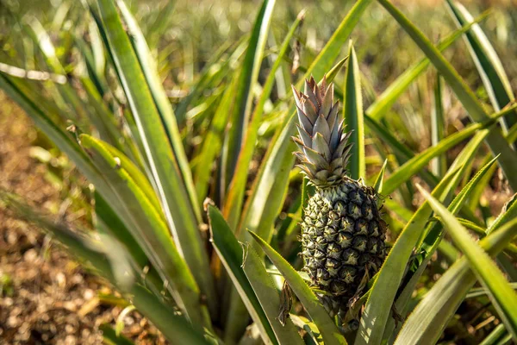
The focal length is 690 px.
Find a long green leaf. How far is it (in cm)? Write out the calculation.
Location: (251, 138)
Edges: (230, 226), (301, 14)
Apparent span = √((301 − 230)² + (226 − 14)²) = 224 px
Actual span ≈ 35.2 cm
Distance from the camera = focal length × actual span ÷ apparent span = 690 × 35.2 ÷ 224 = 108.4 cm
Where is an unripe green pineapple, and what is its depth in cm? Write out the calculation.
Location: (334, 203)
Edges: (312, 79), (346, 309)
Apparent span = √((346 − 312)² + (309 − 79)²) = 232 px
Actual span ≈ 26.7 cm
Distance from the camera = focal length × actual span ÷ apparent span = 690 × 26.7 ÷ 232 = 79.4 cm
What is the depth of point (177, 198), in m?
1.020
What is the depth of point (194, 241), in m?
1.044
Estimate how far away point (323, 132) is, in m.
0.772
